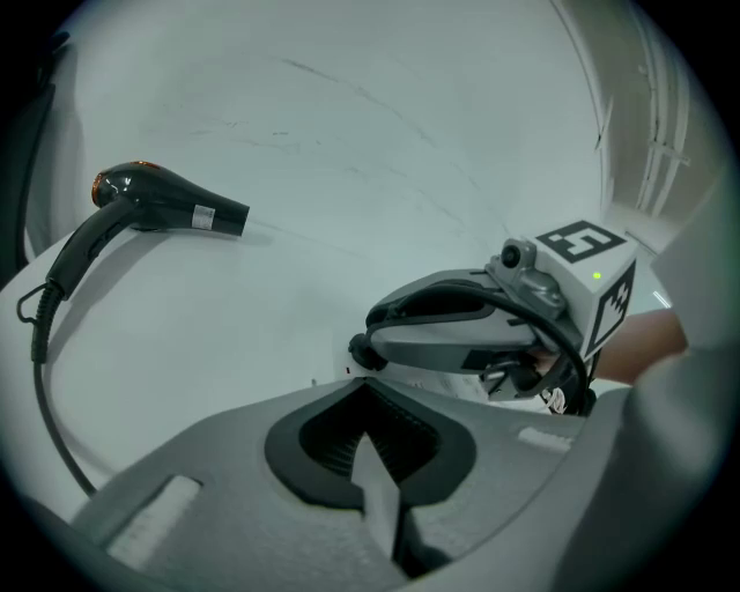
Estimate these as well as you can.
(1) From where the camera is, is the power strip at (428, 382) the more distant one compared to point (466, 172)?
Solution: No
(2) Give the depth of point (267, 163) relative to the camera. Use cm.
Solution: 24.2 cm
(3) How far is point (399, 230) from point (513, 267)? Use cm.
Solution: 33.7 cm
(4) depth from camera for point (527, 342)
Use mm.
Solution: 76 mm
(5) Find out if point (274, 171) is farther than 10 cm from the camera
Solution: Yes
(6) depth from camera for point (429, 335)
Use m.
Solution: 0.096 m
